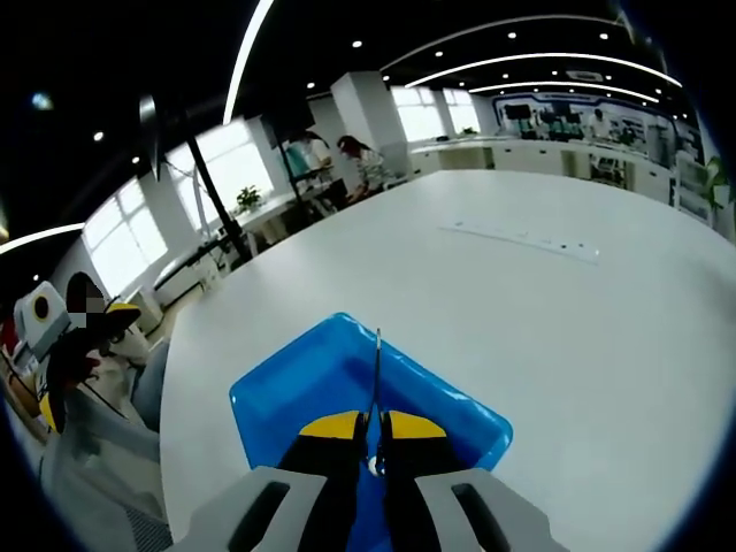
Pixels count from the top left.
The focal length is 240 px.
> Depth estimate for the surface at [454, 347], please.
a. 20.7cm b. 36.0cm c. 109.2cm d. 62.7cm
a
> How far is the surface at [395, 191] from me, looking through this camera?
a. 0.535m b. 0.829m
b
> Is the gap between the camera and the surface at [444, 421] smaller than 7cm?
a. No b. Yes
a
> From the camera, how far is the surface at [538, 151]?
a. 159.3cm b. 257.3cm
a
